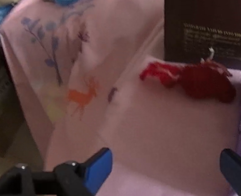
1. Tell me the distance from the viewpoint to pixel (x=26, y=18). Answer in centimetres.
48.6 centimetres
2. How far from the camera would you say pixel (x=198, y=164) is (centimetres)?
19.0 centimetres
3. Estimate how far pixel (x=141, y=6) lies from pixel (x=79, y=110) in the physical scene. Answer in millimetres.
235 millimetres
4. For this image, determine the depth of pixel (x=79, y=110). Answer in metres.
0.352 metres
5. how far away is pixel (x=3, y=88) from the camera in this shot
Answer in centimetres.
108.2 centimetres
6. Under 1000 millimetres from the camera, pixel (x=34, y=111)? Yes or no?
yes
